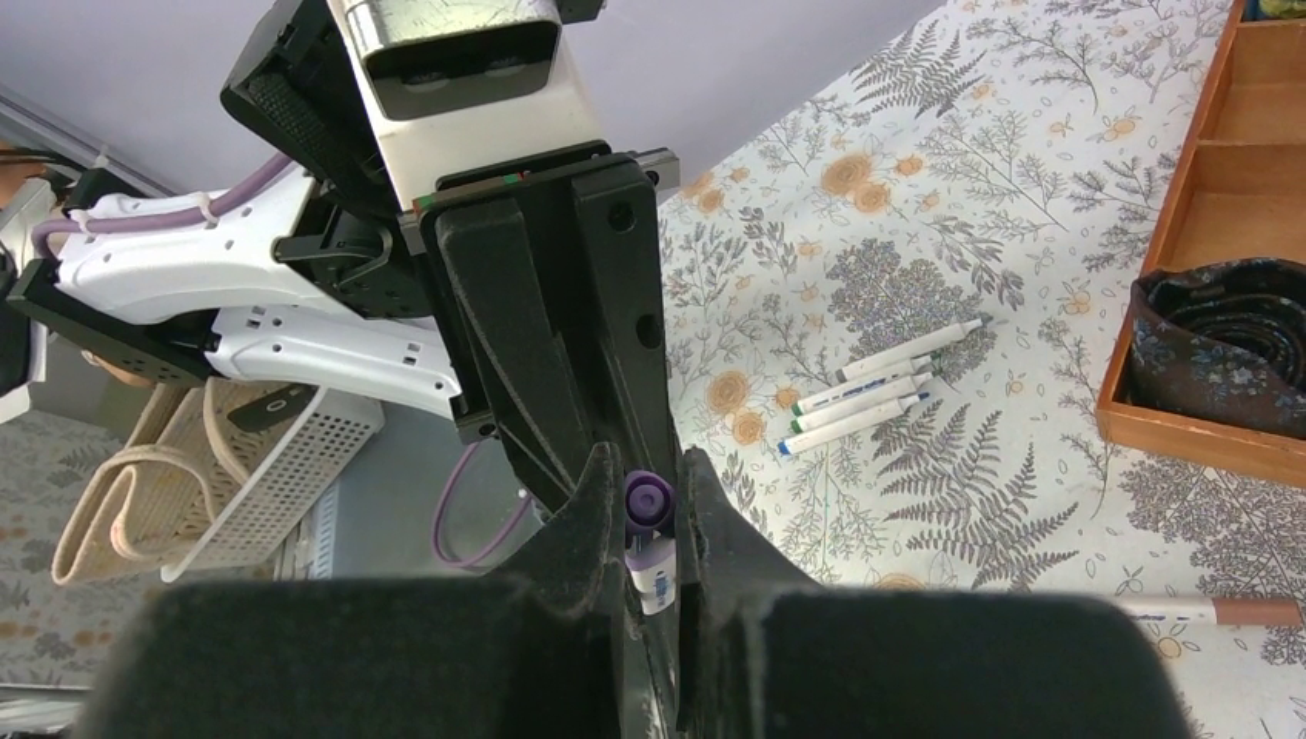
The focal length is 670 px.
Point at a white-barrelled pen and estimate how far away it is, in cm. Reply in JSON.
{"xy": [904, 385], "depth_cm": 46.5}
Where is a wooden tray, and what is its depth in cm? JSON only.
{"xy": [1235, 200], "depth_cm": 39.8}
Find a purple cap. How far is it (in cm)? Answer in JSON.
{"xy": [650, 485], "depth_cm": 11.6}
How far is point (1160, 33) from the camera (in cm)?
47.3
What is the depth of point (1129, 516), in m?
0.364
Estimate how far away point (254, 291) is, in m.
0.343
